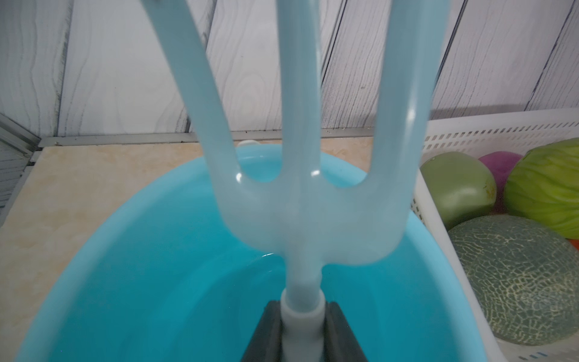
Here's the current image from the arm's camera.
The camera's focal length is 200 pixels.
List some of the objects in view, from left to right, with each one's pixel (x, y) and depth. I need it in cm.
- green round fruit: [461, 188], 24.2 cm
- purple vegetable: [501, 164], 27.5 cm

